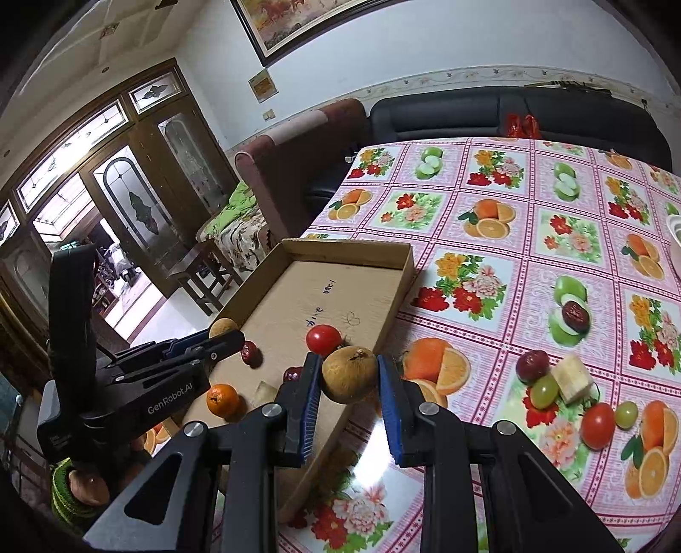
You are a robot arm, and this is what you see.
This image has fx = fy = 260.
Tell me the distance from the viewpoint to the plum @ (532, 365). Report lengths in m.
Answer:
From the lens, the plum @ (532, 365) is about 0.16 m away.
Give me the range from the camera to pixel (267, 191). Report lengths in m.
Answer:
In this image, the depth of pixel (267, 191) is roughly 1.23 m.
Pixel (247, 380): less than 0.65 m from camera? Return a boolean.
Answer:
true
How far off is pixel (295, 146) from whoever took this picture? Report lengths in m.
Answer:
The z-distance from the camera to pixel (295, 146) is 1.23 m.
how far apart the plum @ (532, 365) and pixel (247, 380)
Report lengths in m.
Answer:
A string stretched from the plum @ (532, 365) to pixel (247, 380) would measure 0.28 m.
